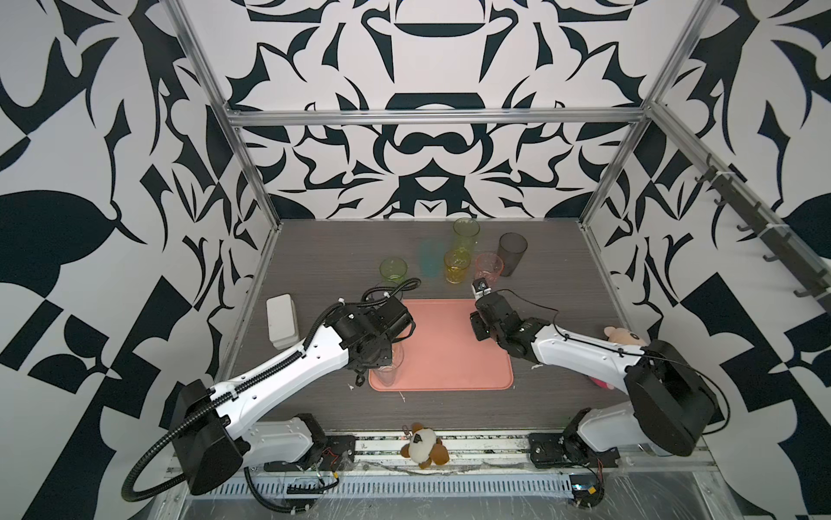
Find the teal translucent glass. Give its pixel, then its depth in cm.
(431, 249), 105.0 cm
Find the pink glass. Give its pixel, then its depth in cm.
(490, 265), 105.0 cm
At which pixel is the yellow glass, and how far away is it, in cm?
(459, 259), 105.2 cm
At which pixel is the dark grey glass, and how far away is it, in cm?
(513, 246), 99.2 cm
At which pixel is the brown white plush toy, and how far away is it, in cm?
(424, 446), 73.6 cm
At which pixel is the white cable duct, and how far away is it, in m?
(521, 483), 0.722 m
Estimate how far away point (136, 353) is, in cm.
65.8
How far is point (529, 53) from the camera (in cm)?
84.4
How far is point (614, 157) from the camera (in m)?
1.08
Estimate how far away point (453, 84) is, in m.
0.90
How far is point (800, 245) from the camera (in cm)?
57.1
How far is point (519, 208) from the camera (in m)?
1.26
